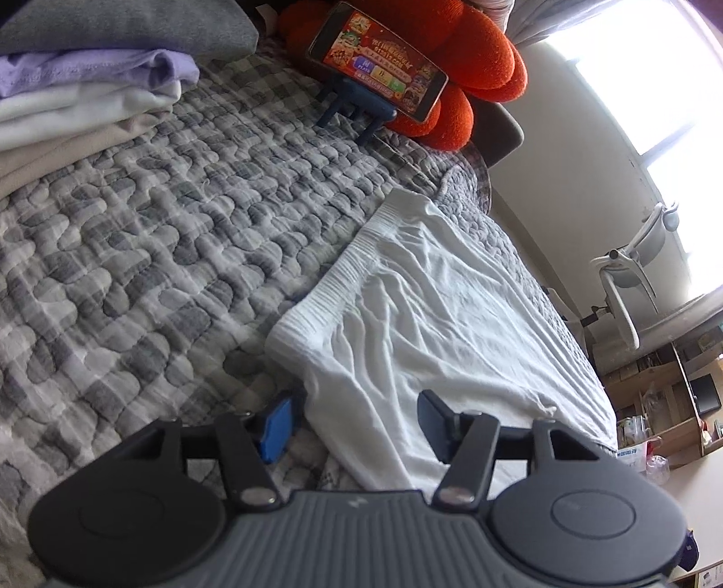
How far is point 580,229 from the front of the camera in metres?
1.781

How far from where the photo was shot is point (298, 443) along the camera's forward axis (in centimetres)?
15.2

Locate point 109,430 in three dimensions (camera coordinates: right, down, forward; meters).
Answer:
(-0.101, 0.046, 0.106)

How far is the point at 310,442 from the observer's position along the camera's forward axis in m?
0.155

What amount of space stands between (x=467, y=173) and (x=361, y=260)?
1.399ft

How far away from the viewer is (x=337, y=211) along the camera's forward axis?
0.262 metres

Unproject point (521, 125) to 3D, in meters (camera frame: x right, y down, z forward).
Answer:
(1.001, -1.166, 1.614)

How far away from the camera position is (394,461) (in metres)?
0.150

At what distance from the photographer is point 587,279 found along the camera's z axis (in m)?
1.914

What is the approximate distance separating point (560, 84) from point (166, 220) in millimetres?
2211

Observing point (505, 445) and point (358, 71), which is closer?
point (505, 445)

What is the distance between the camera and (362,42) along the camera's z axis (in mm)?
255

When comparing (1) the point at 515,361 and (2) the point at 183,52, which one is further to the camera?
(1) the point at 515,361

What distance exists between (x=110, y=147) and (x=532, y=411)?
0.391 metres

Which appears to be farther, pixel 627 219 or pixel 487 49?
pixel 627 219

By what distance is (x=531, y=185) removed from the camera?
5.914 ft

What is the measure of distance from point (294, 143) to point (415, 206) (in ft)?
0.410
